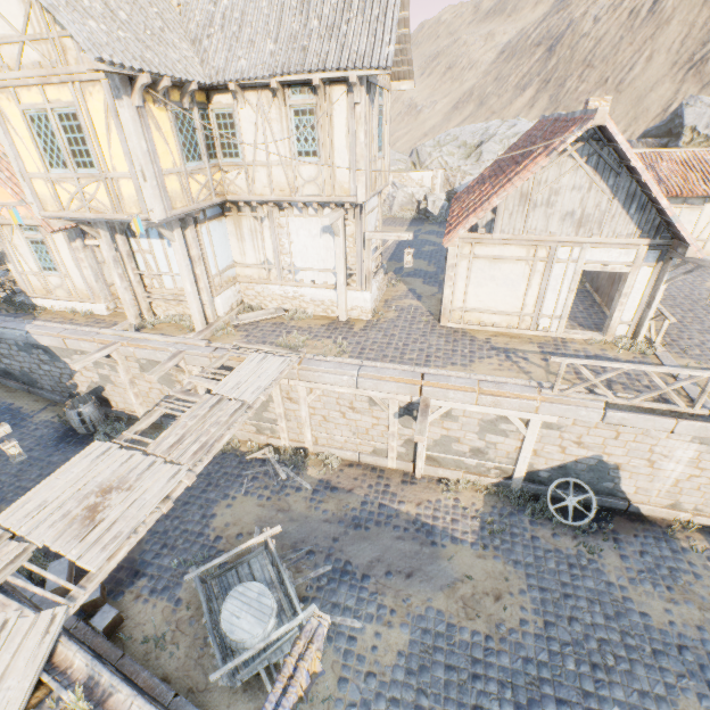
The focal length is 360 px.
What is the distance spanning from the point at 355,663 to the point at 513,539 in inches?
189

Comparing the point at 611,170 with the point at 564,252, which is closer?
the point at 611,170

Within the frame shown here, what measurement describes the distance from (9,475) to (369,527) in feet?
38.0

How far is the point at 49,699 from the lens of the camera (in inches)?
174

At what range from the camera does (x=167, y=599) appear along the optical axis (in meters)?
8.39

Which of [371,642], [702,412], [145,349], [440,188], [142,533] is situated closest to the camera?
[142,533]

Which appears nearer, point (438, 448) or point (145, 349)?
point (438, 448)

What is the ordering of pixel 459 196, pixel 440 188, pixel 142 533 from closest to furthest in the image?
pixel 142 533 < pixel 459 196 < pixel 440 188

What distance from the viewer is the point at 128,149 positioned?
837cm

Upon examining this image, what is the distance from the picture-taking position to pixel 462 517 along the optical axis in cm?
999

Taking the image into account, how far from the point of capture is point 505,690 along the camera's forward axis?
273 inches

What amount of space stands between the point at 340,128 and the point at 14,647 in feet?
38.9

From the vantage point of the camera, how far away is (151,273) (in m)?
12.3

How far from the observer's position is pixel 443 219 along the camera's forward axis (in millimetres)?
26448

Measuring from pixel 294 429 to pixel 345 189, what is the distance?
24.8ft

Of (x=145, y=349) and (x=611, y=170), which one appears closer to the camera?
(x=611, y=170)

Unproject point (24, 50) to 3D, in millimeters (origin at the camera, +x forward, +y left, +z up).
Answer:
(7809, 7162, 6593)

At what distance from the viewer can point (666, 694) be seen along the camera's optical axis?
6.83 m

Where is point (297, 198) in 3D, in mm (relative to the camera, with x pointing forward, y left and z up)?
(11041, 1756, 4761)

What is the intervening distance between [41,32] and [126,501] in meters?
9.72

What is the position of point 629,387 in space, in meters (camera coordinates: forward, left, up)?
(9.37, -7.03, -0.83)

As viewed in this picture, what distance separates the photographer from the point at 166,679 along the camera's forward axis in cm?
715

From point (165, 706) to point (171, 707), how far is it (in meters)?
0.10
